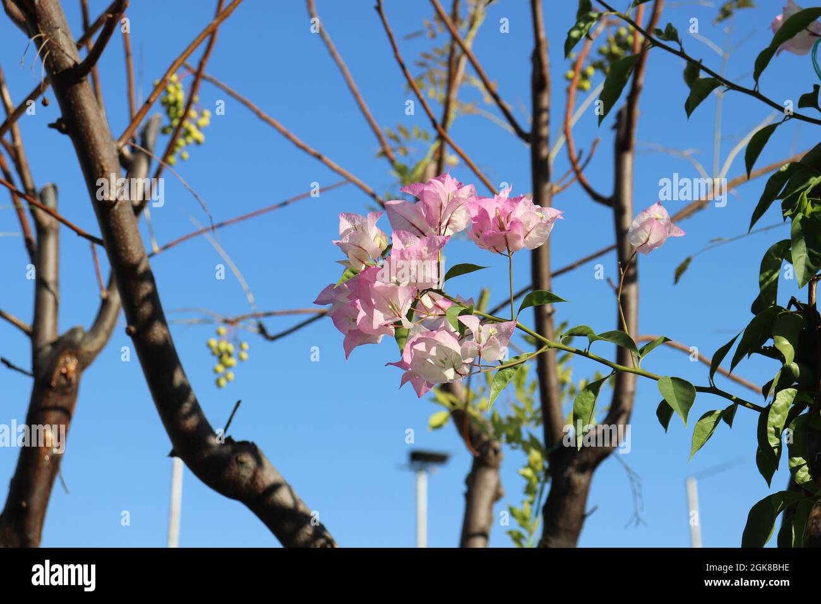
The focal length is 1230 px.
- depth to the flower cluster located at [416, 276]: 915 mm
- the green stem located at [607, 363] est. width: 4 mm
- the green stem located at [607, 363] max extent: 258 mm
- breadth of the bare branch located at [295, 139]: 10 mm
